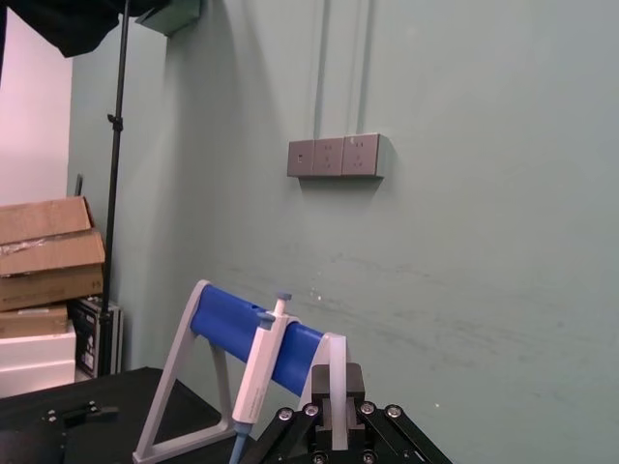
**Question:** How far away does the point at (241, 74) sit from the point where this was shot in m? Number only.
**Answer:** 1.14

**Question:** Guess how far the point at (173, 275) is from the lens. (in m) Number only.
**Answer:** 1.39

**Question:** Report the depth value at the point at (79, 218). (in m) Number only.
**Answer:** 1.66

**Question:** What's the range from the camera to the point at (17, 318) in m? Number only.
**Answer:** 1.49

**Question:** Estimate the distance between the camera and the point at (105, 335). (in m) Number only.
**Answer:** 1.18

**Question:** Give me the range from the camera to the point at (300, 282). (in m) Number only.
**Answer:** 0.96

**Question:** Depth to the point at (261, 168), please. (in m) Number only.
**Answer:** 1.06

